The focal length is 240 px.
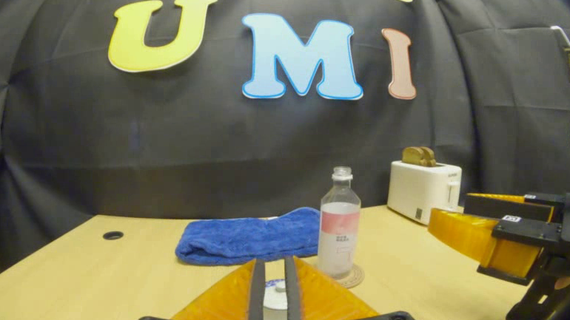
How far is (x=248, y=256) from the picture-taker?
42.7 centimetres

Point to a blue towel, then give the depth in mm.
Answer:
(248, 239), 465 mm

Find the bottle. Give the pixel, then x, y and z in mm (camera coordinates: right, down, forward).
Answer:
(338, 232), at (80, 121, 328)

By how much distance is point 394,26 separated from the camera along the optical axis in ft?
2.474

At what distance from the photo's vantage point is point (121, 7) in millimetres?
511

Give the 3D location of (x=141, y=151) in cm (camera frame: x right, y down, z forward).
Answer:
(-40.9, -2.5, 58.9)

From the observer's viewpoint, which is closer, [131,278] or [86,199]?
[131,278]

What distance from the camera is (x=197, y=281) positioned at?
1.116ft

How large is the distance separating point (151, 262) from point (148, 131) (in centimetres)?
41.2

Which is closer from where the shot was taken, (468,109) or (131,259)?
(131,259)

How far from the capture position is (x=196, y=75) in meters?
0.615

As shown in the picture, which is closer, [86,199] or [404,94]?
[86,199]

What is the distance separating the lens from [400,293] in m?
0.284

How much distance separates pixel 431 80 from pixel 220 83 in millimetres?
823

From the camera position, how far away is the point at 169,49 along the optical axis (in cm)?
57.0

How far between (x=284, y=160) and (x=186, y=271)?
0.442 m

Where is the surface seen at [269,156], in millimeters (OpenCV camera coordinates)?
(-44, -12, 684)

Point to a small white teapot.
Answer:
(275, 313)

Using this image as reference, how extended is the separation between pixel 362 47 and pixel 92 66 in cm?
91.9

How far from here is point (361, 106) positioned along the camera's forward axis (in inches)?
28.96
